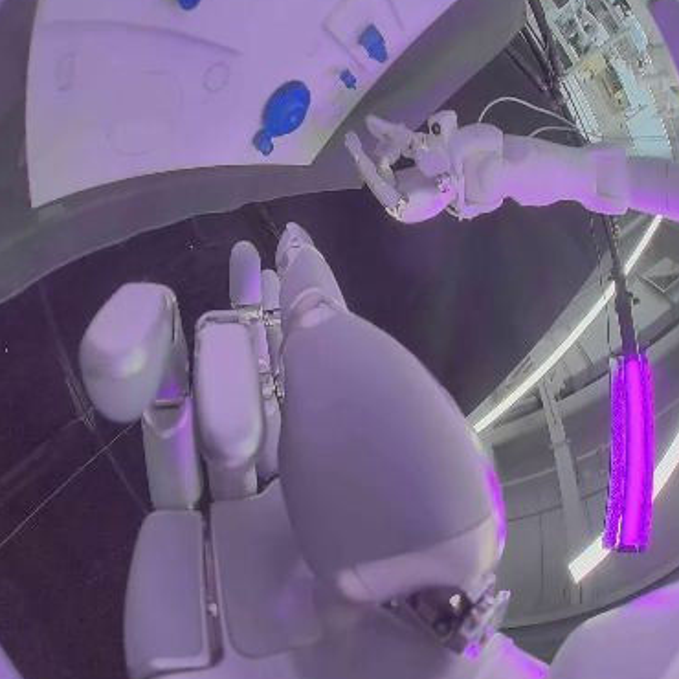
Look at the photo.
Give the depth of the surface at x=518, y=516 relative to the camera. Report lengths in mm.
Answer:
1865
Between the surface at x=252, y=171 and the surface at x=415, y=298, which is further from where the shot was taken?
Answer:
surface at x=415, y=298
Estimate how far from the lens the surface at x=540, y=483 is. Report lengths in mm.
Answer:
1822
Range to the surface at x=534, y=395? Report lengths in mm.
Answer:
2290
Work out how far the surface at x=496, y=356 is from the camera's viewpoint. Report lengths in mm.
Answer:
976
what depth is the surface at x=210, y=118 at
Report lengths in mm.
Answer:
175
